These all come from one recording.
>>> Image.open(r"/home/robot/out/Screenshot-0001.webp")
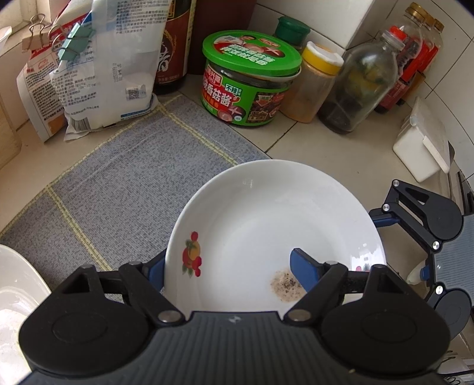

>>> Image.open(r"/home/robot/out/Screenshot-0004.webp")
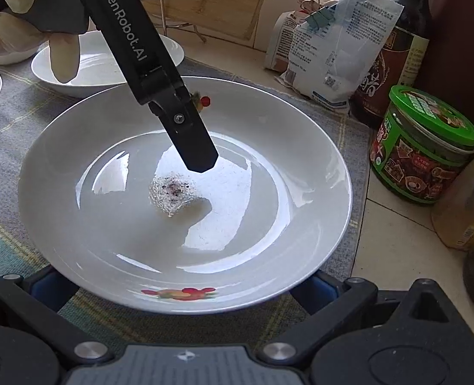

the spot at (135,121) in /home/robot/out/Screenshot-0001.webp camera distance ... 20.3 centimetres.
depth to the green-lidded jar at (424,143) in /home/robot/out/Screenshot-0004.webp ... 23.8 centimetres.
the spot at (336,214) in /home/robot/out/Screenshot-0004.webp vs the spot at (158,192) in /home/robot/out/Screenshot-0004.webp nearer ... The spot at (336,214) in /home/robot/out/Screenshot-0004.webp.
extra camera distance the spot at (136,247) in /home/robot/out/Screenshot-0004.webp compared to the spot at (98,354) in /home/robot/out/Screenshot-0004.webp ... 9.3 centimetres.
